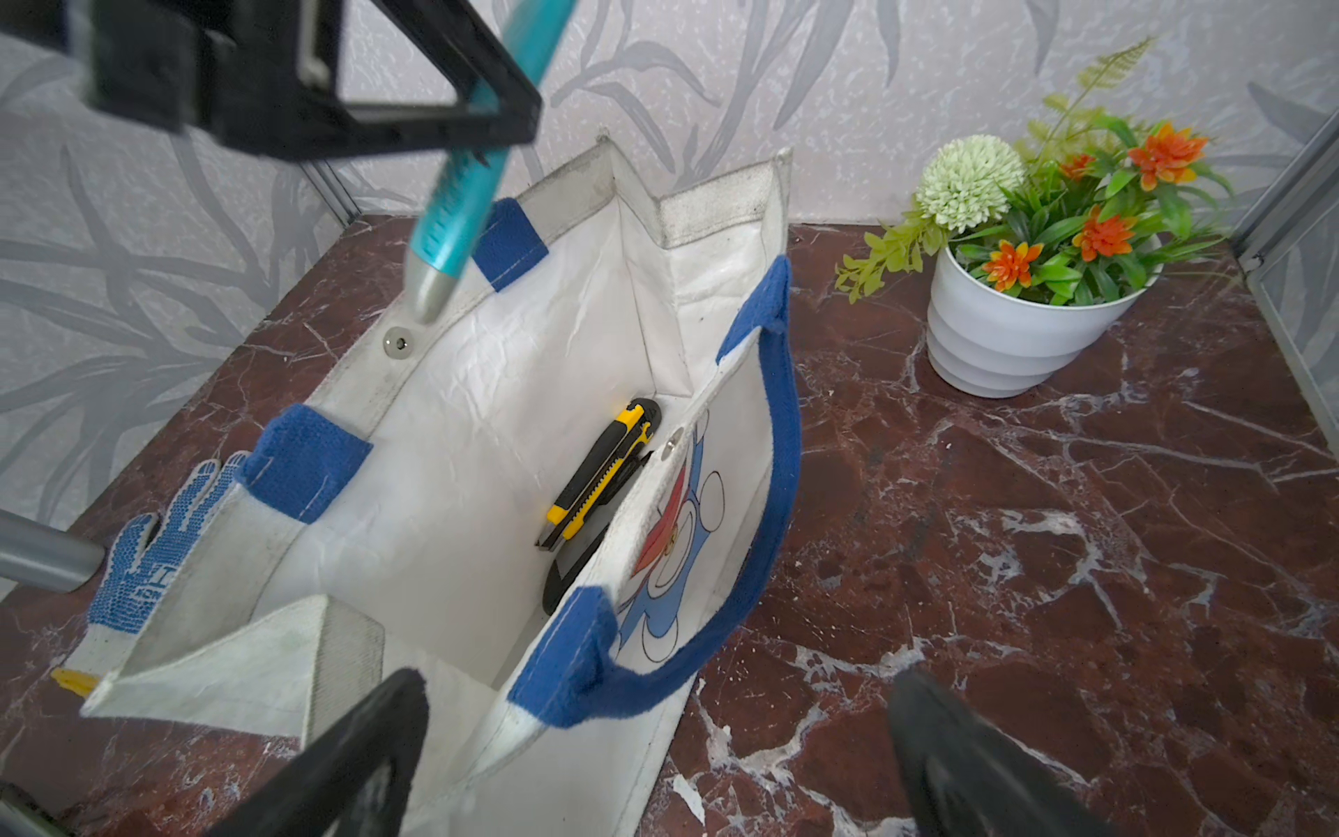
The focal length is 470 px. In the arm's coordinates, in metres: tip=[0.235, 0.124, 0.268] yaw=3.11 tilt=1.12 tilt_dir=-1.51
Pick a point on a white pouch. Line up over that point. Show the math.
White pouch: pixel (365, 565)
Going straight down, the gripper lands at: (731, 769)
Offset right in the picture ≈ -0.154 m
Offset up in the picture ≈ 0.064 m
Picture right, in the arm's axes = (cos(yaw), sin(yaw)) = (cos(3.11), sin(3.11)) = (-1.000, 0.032)
Picture up, in the arm's axes = (-sin(yaw), cos(yaw)) = (-0.032, -1.000)
Move = offset right · picture right + offset up · picture up = -0.154 · (-1.000, 0.032) + 0.064 · (-0.032, -1.000) = (0.152, -0.069) m
New position = tip + move = (0.235, 0.124) + (0.152, -0.069) = (0.387, 0.055) m
Distance to move = √(0.152² + (-0.069)²) = 0.167 m
Lined up before the move (within 0.02 m)? 0.167 ≥ 0.02, so no
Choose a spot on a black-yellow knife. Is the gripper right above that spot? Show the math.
Black-yellow knife: pixel (630, 431)
Going straight down, the gripper lands at: (731, 769)
Offset right in the picture ≈ -0.065 m
Offset up in the picture ≈ 0.225 m
Picture right, in the arm's axes = (cos(yaw), sin(yaw)) = (cos(3.11), sin(3.11)) = (-1.000, 0.032)
Picture up, in the arm's axes = (-sin(yaw), cos(yaw)) = (-0.032, -1.000)
Move = offset right · picture right + offset up · picture up = -0.065 · (-1.000, 0.032) + 0.225 · (-0.032, -1.000) = (0.058, -0.227) m
New position = tip + move = (0.235, 0.124) + (0.058, -0.227) = (0.293, -0.103) m
Distance to move = √(0.058² + (-0.227)²) = 0.234 m
Lined up (within 0.02 m)? 0.234 ≥ 0.02, so no
